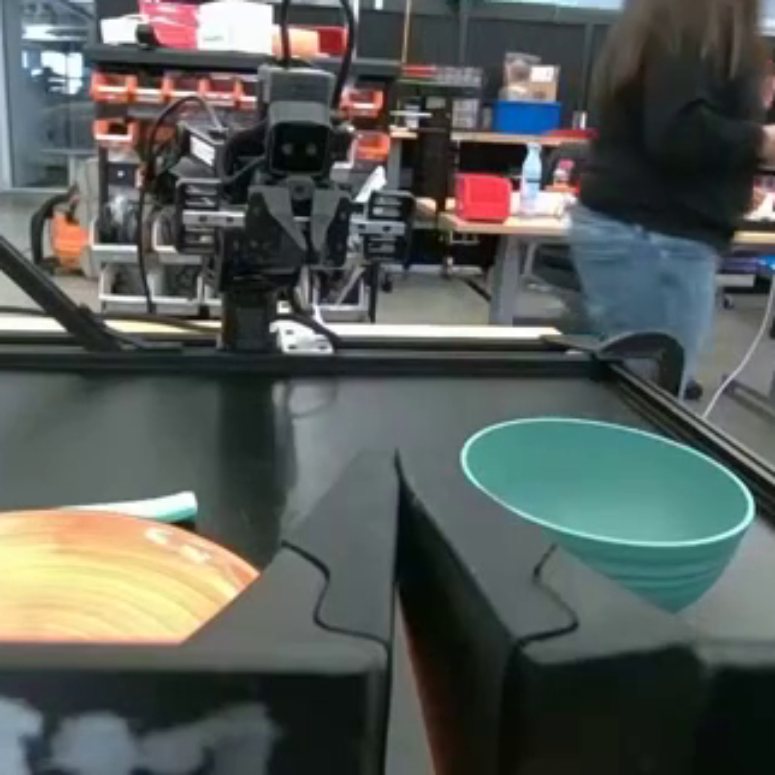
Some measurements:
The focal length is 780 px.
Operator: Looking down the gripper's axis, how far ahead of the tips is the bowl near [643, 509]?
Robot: The bowl near [643, 509] is 30.4 cm ahead.
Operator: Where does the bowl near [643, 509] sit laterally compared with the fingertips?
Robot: 18.7 cm right, more or less.
